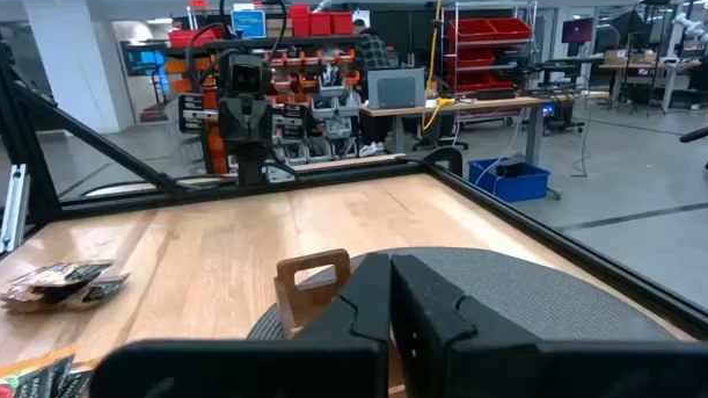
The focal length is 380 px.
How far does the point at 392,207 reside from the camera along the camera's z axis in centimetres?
61.0

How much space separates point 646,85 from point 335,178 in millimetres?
4979

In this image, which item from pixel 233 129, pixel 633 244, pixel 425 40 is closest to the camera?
pixel 233 129

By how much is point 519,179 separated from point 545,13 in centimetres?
256.9

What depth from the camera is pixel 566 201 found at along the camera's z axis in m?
2.55

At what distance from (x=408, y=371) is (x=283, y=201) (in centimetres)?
58.6

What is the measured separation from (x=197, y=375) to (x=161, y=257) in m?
0.50

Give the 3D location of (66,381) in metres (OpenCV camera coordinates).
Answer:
(-0.232, 0.147, 0.299)

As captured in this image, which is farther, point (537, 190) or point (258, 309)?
point (537, 190)

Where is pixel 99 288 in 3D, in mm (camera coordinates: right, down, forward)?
(-284, 99, 414)

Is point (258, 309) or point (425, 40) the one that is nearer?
point (258, 309)

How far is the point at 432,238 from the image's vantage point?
20.32 inches

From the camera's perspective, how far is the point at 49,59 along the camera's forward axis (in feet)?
12.60

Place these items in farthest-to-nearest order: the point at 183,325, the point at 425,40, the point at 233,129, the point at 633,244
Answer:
the point at 425,40, the point at 633,244, the point at 233,129, the point at 183,325

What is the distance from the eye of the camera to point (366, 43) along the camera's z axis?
8.117ft

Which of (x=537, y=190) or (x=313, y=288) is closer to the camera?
(x=313, y=288)

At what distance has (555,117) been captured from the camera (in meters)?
4.02

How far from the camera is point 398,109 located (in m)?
2.13

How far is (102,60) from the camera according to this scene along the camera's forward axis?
154.69 inches

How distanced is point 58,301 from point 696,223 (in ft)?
9.63

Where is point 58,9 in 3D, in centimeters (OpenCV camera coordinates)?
(-298.5, -190.7, 373.4)

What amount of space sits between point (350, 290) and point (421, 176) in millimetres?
693

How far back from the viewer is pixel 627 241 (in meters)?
2.04
